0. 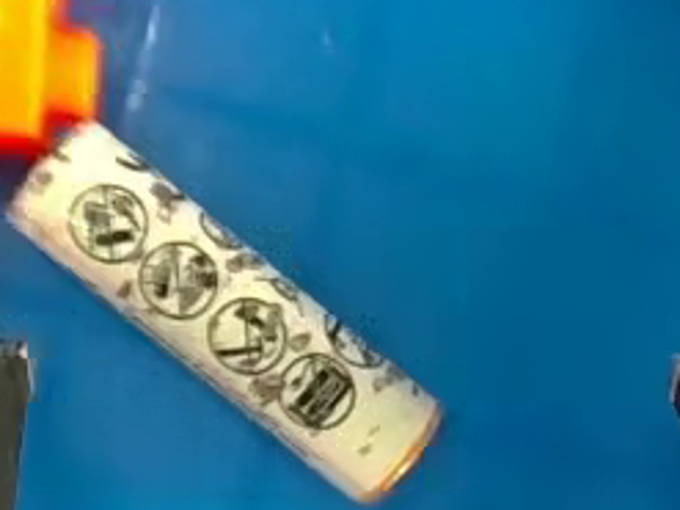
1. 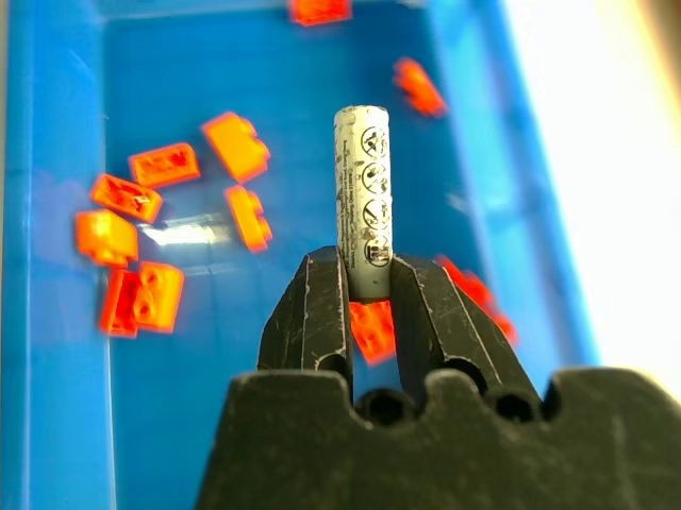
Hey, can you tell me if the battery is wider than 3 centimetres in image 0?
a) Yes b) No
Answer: b) No
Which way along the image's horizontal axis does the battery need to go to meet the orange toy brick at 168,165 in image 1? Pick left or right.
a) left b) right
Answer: a) left
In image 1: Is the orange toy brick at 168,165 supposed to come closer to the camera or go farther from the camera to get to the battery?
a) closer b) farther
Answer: a) closer
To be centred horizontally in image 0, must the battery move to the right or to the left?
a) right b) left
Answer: a) right
